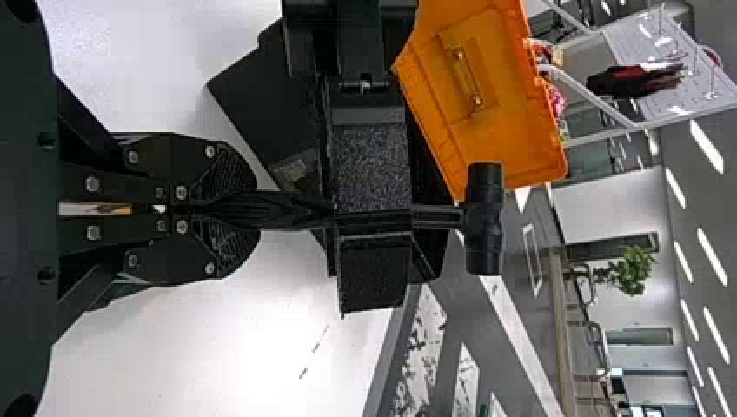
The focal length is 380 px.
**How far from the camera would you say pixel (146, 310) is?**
about 32.3 centimeters

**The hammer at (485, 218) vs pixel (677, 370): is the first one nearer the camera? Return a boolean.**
true

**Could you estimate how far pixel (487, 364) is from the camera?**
about 329.7 centimeters

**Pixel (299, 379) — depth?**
about 45.3 centimeters

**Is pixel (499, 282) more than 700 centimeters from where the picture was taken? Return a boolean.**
false

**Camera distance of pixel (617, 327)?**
about 951.2 centimeters

